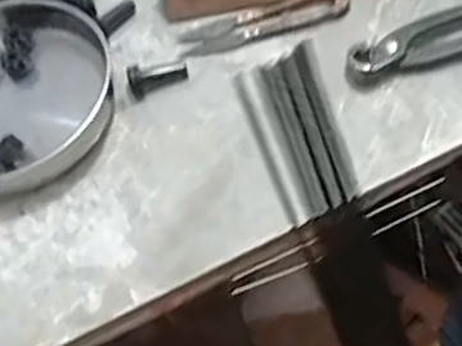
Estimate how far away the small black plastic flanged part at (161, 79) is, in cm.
46.4
